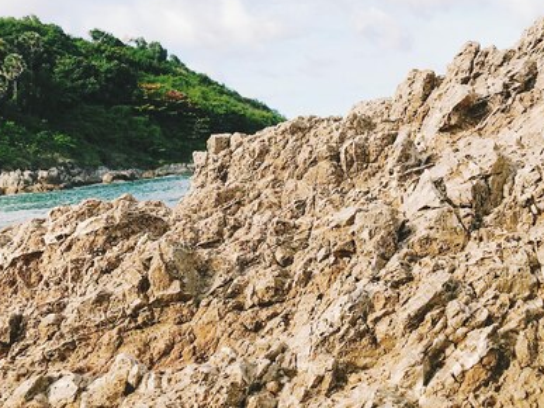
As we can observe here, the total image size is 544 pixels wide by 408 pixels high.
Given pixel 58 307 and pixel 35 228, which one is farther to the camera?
pixel 35 228

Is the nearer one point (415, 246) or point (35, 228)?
point (415, 246)

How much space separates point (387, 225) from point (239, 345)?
125 inches

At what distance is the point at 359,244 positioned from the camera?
37.7 feet

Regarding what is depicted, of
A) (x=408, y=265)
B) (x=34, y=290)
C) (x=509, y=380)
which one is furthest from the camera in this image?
(x=34, y=290)

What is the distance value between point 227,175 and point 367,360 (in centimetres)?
795

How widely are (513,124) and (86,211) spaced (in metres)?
9.89

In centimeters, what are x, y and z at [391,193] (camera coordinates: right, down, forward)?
(235, -21, 1301)

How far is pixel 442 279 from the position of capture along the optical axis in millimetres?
10057

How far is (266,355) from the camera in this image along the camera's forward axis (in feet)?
33.4

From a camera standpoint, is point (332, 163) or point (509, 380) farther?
point (332, 163)

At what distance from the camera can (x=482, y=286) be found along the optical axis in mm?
9954

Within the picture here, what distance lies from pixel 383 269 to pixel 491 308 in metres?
1.88

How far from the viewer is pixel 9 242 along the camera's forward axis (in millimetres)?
16527

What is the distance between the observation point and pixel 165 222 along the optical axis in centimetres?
1454

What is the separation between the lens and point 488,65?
17.3m

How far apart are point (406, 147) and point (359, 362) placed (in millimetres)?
5627

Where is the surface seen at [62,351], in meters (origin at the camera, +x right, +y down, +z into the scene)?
(-3.47, 2.43, 11.50)

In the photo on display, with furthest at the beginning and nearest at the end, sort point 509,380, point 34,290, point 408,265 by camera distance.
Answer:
point 34,290, point 408,265, point 509,380

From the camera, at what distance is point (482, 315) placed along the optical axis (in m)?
9.52

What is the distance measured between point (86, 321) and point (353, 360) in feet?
15.7

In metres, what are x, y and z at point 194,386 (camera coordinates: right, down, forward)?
(-1.06, 2.51, 9.52)

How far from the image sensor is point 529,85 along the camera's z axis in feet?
52.2
